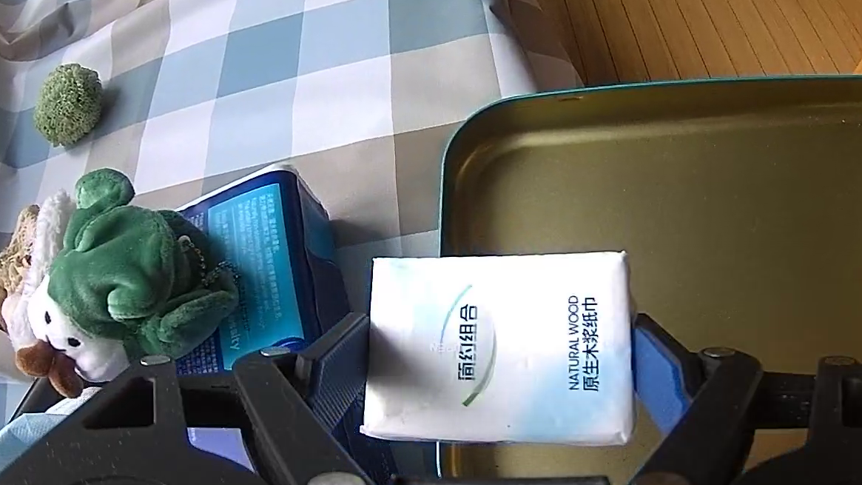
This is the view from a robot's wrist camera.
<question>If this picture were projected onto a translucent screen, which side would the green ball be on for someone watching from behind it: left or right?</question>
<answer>right</answer>
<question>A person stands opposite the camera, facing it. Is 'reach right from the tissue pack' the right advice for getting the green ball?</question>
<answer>yes</answer>
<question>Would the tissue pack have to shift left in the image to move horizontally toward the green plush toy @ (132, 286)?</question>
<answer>yes</answer>
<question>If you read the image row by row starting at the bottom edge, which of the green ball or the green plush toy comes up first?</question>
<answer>the green plush toy</answer>
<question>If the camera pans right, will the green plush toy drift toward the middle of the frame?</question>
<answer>no</answer>
